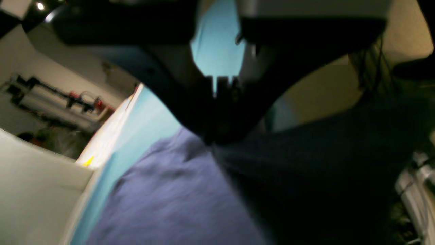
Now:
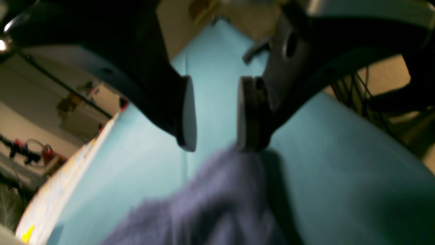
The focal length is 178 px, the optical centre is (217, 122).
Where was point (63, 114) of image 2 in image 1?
[107, 70]
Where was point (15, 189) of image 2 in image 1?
[76, 131]
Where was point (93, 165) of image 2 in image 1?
[133, 115]
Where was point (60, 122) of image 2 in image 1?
[105, 78]
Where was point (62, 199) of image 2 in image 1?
[113, 138]
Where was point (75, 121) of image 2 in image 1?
[118, 77]
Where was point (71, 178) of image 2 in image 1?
[118, 124]
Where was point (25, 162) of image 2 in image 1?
[82, 111]
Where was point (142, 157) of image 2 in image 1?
[162, 111]
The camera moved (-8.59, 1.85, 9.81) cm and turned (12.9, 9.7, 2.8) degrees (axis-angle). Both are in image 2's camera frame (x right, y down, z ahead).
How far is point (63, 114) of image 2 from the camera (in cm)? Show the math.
Same point in image 1: (107, 70)
Lens distortion: small
Without the rotation = (107, 70) rotated by (-12.9, -9.7, -2.8) degrees = (64, 114)
Disparity in x = 64 - 63 = 1 px, too small to triangulate
Estimated depth ≈ 383.9 cm
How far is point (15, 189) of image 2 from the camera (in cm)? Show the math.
Same point in image 1: (76, 131)
Lens distortion: too large to triangulate
Estimated depth ≈ 124.5 cm
